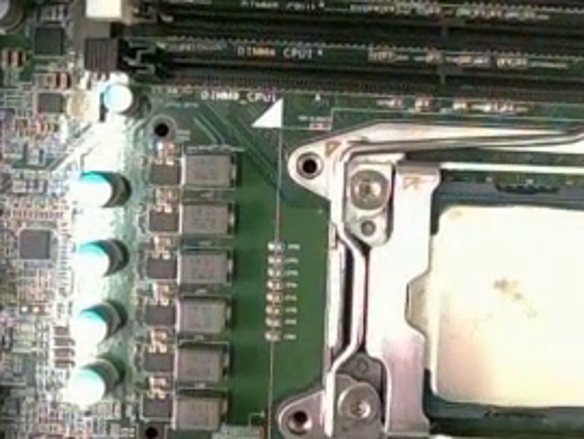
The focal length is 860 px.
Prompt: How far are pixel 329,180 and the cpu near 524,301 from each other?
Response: 4.9 centimeters

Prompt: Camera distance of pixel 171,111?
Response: 19.0 centimeters

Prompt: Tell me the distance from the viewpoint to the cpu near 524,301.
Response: 18.0 centimeters

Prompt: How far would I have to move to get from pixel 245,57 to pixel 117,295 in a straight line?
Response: 5.9 centimeters

